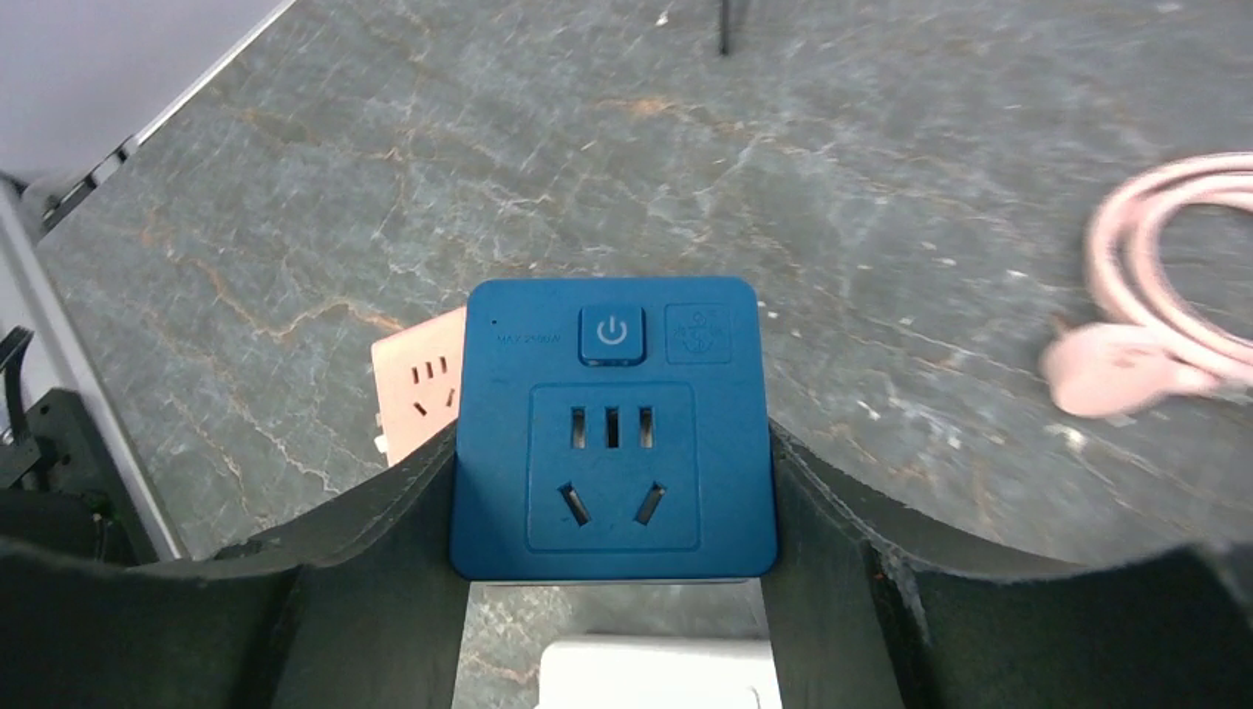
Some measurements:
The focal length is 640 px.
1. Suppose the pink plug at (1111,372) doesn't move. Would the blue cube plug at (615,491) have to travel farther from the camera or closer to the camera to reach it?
farther
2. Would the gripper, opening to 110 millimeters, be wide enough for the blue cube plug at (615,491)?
yep
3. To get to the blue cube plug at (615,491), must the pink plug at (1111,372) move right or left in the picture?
left
